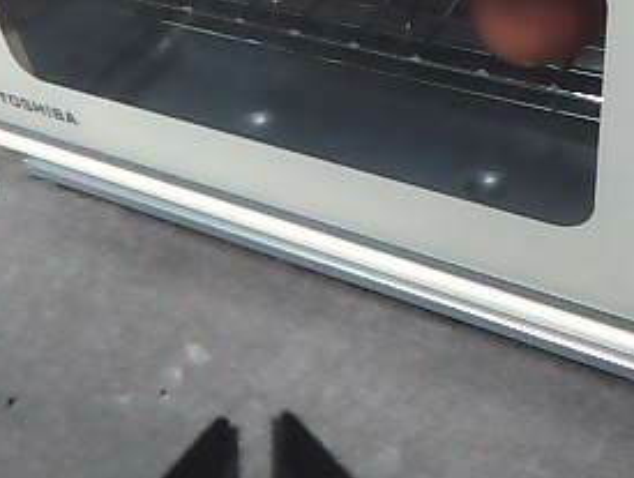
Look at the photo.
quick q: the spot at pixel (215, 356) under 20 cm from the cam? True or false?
false
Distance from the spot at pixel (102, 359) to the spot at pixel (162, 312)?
approx. 29 mm
